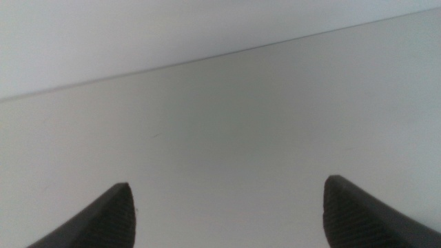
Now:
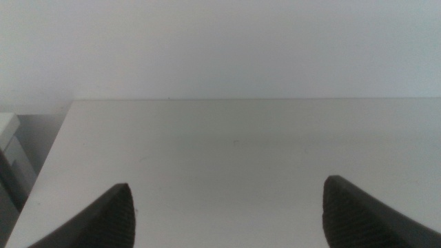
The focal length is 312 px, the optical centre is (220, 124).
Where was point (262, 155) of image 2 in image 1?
[178, 144]
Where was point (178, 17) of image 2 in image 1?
out of view
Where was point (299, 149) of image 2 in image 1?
[219, 124]
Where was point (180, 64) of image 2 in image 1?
[46, 45]
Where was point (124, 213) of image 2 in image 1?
on the gripper
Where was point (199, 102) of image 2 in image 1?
[92, 81]
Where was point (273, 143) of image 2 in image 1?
[189, 124]
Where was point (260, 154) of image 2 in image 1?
[176, 144]
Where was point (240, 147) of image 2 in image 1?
[152, 138]
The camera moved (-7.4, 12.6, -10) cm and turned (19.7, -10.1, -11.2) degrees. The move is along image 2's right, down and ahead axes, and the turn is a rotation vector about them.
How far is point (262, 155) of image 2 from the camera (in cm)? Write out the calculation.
Same point in image 1: (178, 144)
Lens distortion: small
Without the rotation = (178, 144) rotated by (-19.7, 10.1, 11.2) degrees = (218, 254)
Parallax in y = 254 - 155 = 99 px
Pixels from centre = 254 - 124 = 130 px
Depth = (focal length * move down - pixels from centre * move ahead) / parallax = (312 * 12.6 - 130 * (-10)) / 99 = (3931.2 - (-1300)) / 99 = 5231.2 / 99 = 52.8 cm
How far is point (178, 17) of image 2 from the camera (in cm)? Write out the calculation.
Same point in image 1: out of view, so can't triangulate
Estimated depth: about 54.1 cm
